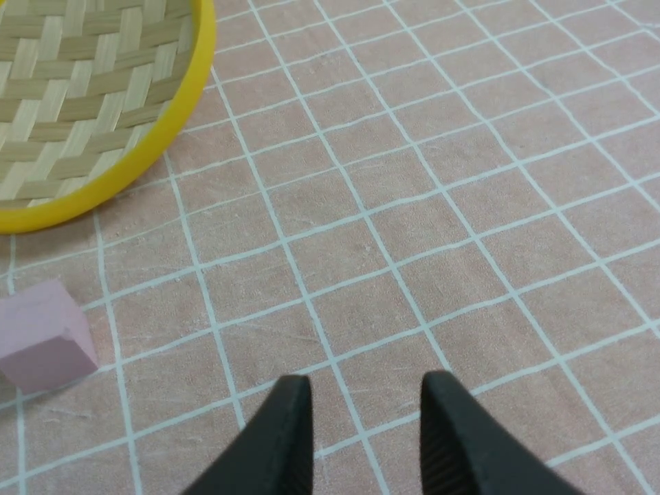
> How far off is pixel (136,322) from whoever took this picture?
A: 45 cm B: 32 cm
B
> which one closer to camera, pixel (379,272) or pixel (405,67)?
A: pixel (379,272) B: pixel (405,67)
A
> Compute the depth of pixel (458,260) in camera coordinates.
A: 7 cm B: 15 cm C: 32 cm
C
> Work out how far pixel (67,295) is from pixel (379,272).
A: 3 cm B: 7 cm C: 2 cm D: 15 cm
D
